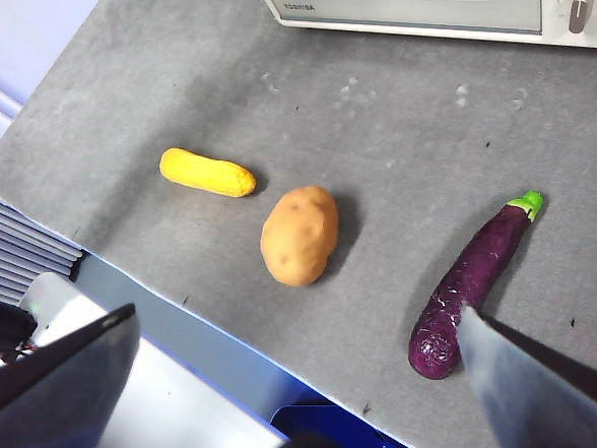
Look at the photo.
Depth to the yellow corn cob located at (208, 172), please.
19.4 in
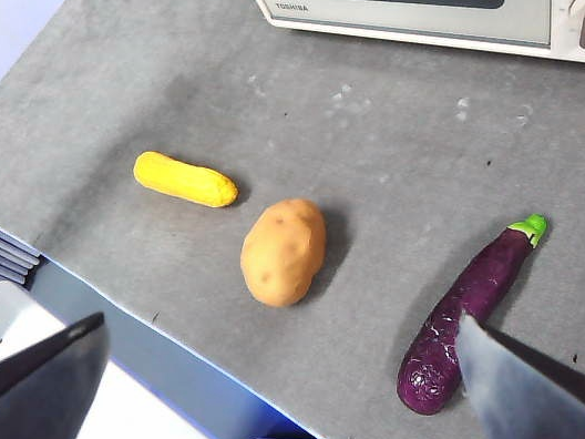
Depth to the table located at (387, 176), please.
17.6 in
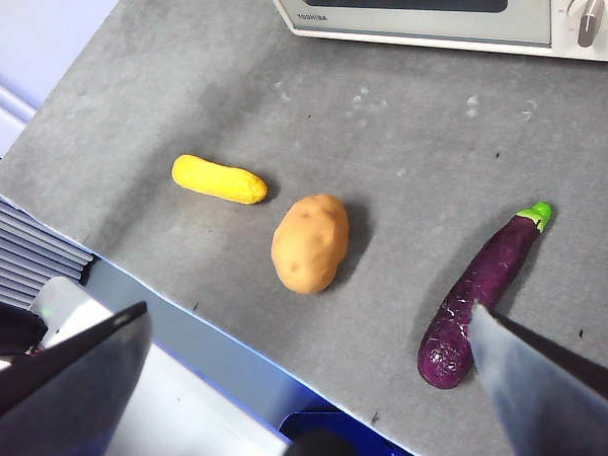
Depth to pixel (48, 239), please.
64.0 in
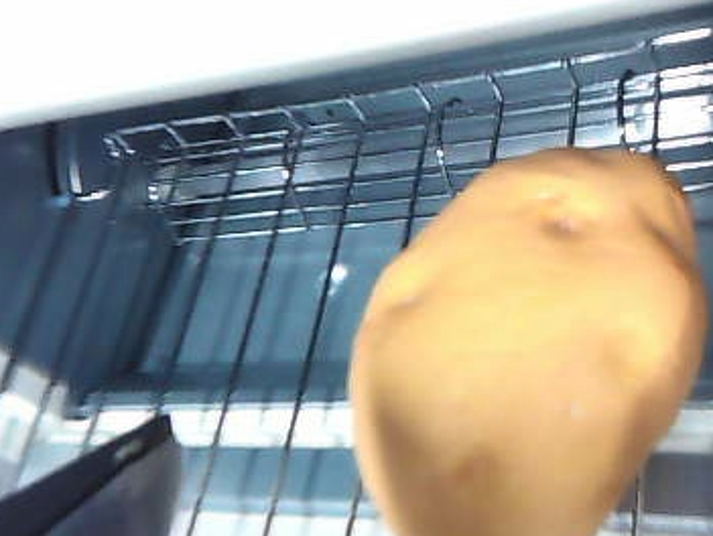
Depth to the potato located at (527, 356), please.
5.9 in
